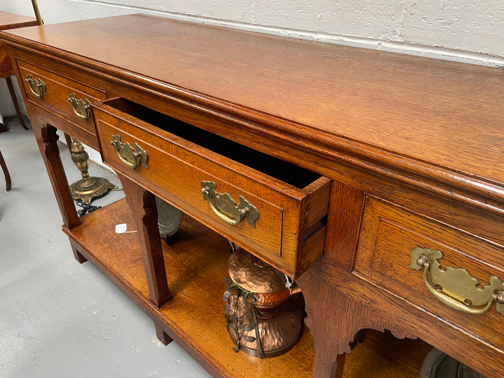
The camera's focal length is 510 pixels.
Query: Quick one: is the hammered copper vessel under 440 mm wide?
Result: yep
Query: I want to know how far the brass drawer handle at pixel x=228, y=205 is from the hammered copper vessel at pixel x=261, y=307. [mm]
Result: 484 mm
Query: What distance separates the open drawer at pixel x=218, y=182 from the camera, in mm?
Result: 825 mm
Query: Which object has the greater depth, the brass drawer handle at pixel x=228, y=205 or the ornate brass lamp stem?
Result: the ornate brass lamp stem
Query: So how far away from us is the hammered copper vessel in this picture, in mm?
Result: 1232 mm
